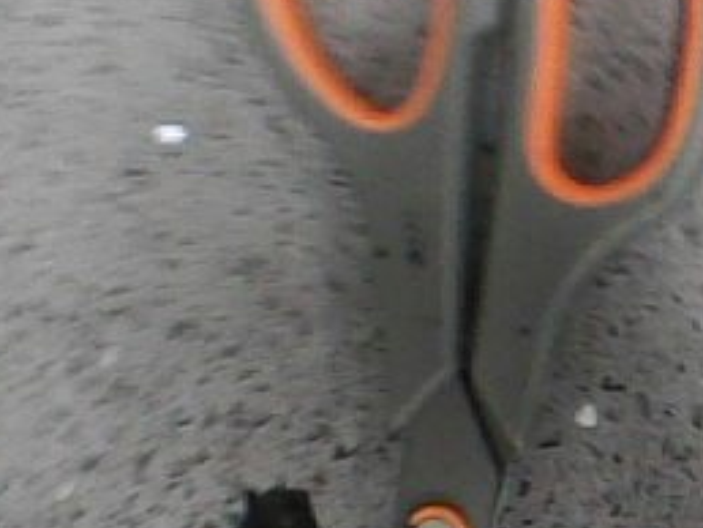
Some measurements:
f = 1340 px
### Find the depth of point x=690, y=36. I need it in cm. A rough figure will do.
19 cm

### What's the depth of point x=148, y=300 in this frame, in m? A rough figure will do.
0.23 m

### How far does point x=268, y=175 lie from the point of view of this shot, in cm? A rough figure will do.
22 cm

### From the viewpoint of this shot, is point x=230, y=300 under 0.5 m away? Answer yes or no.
Yes

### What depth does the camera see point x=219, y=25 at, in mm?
222 mm

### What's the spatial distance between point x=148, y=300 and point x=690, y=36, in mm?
98 mm

